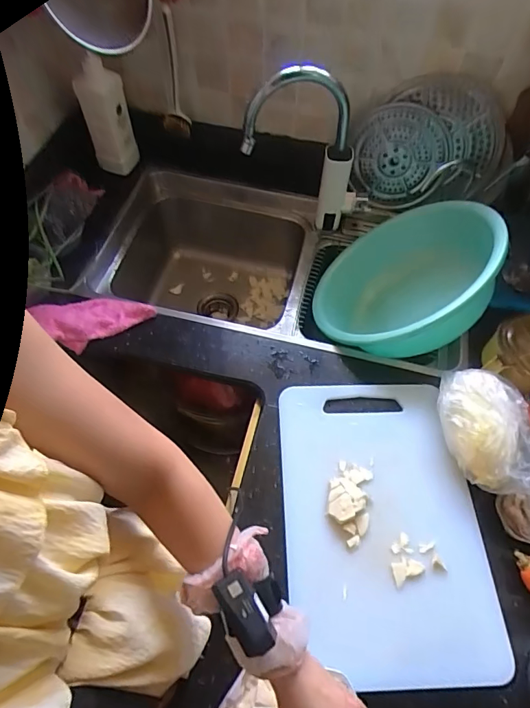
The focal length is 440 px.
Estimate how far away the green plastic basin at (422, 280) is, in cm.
89.1
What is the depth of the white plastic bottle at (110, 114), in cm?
100.2
